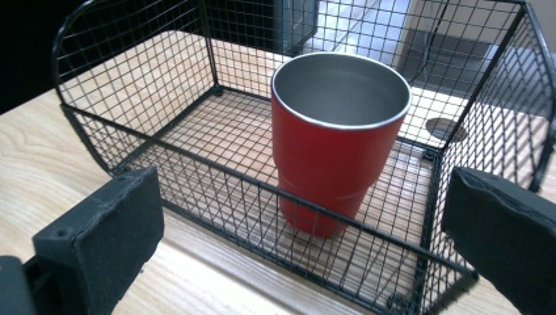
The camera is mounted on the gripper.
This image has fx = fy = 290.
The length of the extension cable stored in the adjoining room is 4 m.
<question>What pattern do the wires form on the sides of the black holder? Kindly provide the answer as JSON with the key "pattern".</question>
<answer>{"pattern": "grid"}</answer>
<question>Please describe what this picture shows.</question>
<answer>The picture shows a red tumbler with a silver interior standing in a black wire basket on a light wooden surface, with dark gripper fingers visible at either side.</answer>
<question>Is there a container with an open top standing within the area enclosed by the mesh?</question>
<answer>Yes, an open-topped container is standing there.</answer>
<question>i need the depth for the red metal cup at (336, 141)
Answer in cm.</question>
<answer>15.1</answer>
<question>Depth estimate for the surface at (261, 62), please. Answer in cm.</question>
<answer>49.8</answer>
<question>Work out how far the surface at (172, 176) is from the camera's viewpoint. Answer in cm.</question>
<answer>31.4</answer>
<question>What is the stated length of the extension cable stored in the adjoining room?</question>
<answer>4 m</answer>
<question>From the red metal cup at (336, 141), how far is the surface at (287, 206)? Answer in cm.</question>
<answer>9.5</answer>
